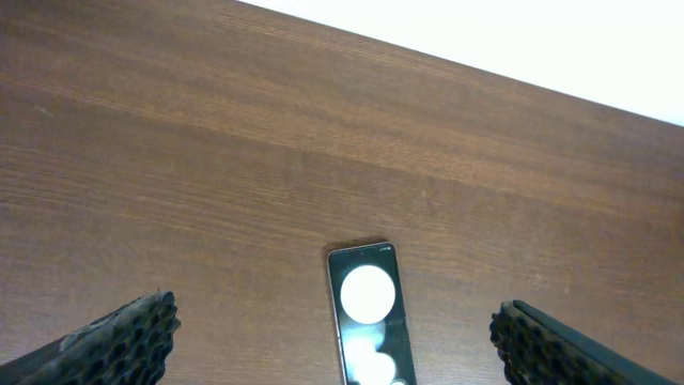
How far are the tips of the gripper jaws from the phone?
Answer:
Approximately 26.6 cm.
